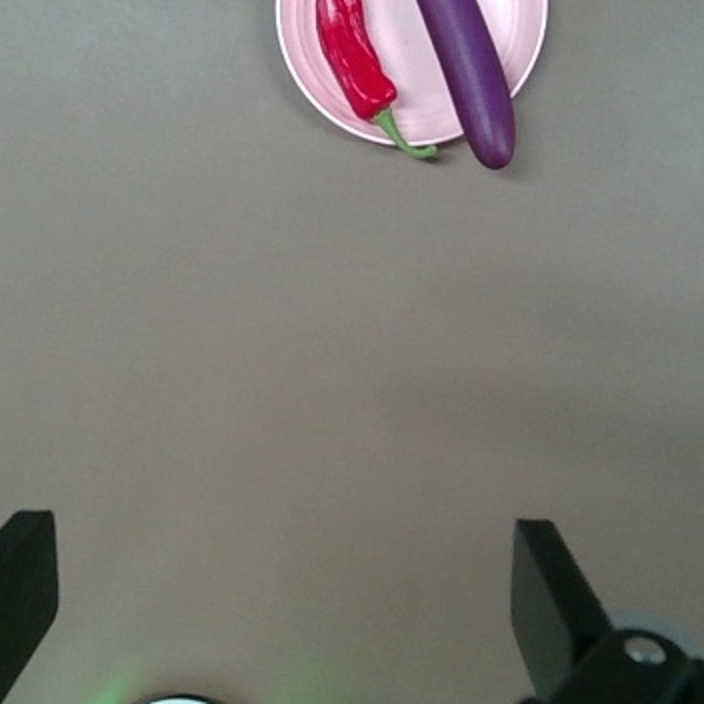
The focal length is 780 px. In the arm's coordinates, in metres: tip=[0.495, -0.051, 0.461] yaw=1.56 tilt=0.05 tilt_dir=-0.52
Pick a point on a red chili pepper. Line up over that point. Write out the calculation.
Red chili pepper: at (371, 91)
Where the gripper would land: (334, 273)
Error right in the image ≈ 0.029 m
Error up in the image ≈ 0.140 m
Image right, in the arm's axes = (cos(yaw), sin(yaw)) = (cos(1.56), sin(1.56)) = (0.011, 1.000)
Image up, in the arm's axes = (-sin(yaw), cos(yaw)) = (-1.000, 0.011)
Move = error right · image right + error up · image up = 0.029 · (0.011, 1.000) + 0.140 · (-1.000, 0.011) = (-0.140, 0.031) m
Goal = tip + move = (0.495, -0.051) + (-0.140, 0.031) = (0.355, -0.020) m
Length of the move = √((-0.140)² + 0.031²) = 0.143 m
Already lined up (within 0.02 m)? 0.143 ≥ 0.02, so no
